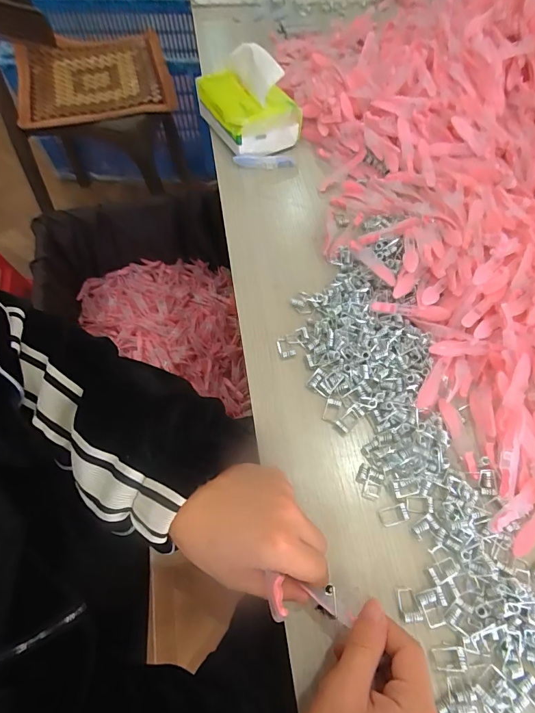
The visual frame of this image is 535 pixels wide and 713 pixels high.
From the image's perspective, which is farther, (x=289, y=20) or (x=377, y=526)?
(x=289, y=20)

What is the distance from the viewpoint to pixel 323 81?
0.58 m

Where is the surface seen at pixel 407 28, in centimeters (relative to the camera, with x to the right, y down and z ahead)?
(20.1, -44.3, 59.1)

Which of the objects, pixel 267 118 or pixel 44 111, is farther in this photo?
pixel 44 111

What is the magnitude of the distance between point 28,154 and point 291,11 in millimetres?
828

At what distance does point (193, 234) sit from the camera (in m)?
1.11

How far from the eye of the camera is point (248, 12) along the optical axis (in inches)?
30.16

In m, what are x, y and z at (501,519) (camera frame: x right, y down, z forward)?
(0.188, 0.132, 0.276)

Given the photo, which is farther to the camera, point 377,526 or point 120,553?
point 120,553

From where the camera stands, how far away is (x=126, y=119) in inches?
45.04

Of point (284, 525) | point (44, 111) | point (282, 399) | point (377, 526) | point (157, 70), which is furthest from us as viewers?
point (157, 70)

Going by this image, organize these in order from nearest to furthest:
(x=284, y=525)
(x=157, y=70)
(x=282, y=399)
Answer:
(x=284, y=525) → (x=282, y=399) → (x=157, y=70)

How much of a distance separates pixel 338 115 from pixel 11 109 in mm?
1011

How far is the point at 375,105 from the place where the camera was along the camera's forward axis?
20.75 inches

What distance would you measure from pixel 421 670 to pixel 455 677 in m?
0.08

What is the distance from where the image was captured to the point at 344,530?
29.1cm

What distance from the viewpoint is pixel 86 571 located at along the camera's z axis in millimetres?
356

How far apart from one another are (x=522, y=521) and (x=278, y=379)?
242 millimetres

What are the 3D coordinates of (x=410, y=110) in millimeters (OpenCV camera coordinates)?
(181, -292, 507)

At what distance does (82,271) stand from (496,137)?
1011 millimetres

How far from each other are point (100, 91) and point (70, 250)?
1.584 feet

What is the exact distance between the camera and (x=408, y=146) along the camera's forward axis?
50.0 centimetres

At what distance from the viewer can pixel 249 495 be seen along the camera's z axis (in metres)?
0.24
